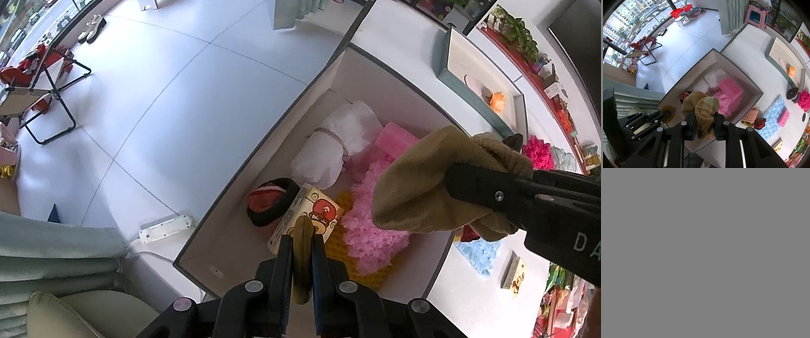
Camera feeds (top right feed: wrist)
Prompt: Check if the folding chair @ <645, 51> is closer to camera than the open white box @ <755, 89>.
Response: No.

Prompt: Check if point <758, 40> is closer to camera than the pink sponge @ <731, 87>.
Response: No.

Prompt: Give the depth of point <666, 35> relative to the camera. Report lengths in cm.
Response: Point <666, 35> is at a depth of 132.7 cm.

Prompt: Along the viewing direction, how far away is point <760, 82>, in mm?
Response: The range from the camera to point <760, 82> is 263 mm.

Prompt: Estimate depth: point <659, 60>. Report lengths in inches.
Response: Point <659, 60> is at a depth of 47.0 in.

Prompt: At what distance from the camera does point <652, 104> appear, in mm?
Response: Along the camera's viewing axis, point <652, 104> is 792 mm out.

